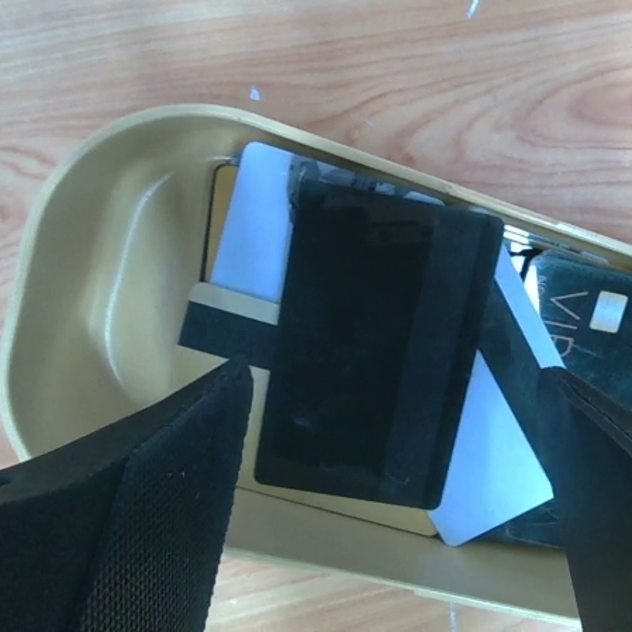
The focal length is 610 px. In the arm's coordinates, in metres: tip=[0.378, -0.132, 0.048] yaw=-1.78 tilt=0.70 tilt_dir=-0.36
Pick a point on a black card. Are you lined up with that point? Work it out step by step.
Black card: at (393, 258)
Going straight down, the gripper lands at: (392, 369)
Error right in the image ~ -0.001 m
Error up in the image ~ 0.028 m
Image right, in the arm's axes = (cos(yaw), sin(yaw)) = (cos(-1.78), sin(-1.78)) = (-0.208, -0.978)
Image up, in the arm's axes = (-sin(yaw), cos(yaw)) = (0.978, -0.208)
Move = error right * image right + error up * image up = -0.001 * (-0.208, -0.978) + 0.028 * (0.978, -0.208) = (0.028, -0.005) m
Target = tip + move = (0.378, -0.132) + (0.028, -0.005) = (0.406, -0.137) m
Distance to move = sqrt(0.028**2 + (-0.005)**2) = 0.028 m
Lined up (within 0.02 m)? 0.028 >= 0.02, so no
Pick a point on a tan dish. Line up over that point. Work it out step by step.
Tan dish: at (90, 363)
Going straight down, the gripper lands at: (392, 369)
Error right in the image ~ -0.082 m
Error up in the image ~ -0.004 m
Image right, in the arm's axes = (cos(yaw), sin(yaw)) = (cos(-1.78), sin(-1.78)) = (-0.208, -0.978)
Image up, in the arm's axes = (-sin(yaw), cos(yaw)) = (0.978, -0.208)
Move = error right * image right + error up * image up = -0.082 * (-0.208, -0.978) + (-0.004) * (0.978, -0.208) = (0.013, 0.081) m
Target = tip + move = (0.378, -0.132) + (0.013, 0.081) = (0.391, -0.051) m
Distance to move = sqrt(0.013**2 + 0.081**2) = 0.082 m
Lined up before the move (within 0.02 m)? 0.082 >= 0.02, so no
